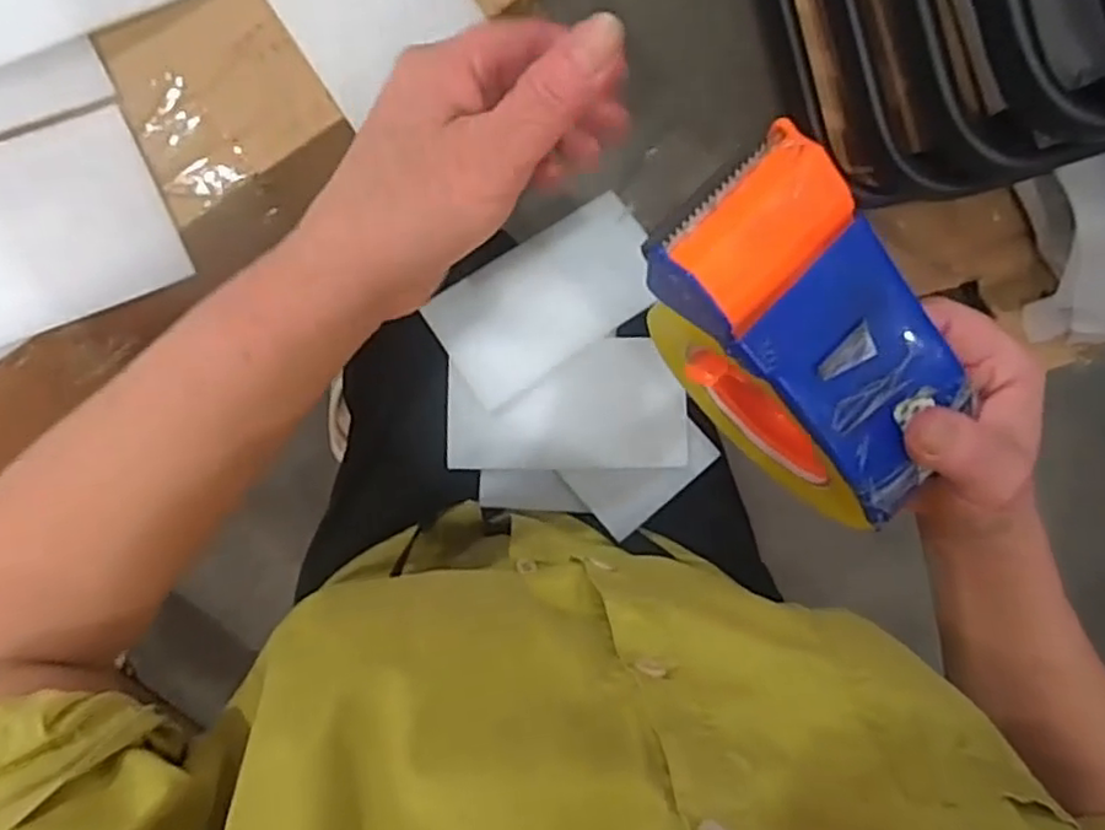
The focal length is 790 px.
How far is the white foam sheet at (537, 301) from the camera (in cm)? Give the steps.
Endpoints: (450, 363), (646, 234)
True size ≈ 14.1 cm
Size in the image = sqrt((646 - 450)^2 + (363 - 234)^2) = 235 px
Distance from the camera = focal length * true size / size in the image = 790 * 14.1 / 235 = 47.4 cm
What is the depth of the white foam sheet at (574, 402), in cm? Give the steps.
Endpoints: (448, 405), (685, 402)
True size ≈ 14.2 cm
Size in the image = sqrt((685 - 448)^2 + (405 - 402)^2) = 237 px
Distance from the camera = focal length * true size / size in the image = 790 * 14.2 / 237 = 47.3 cm
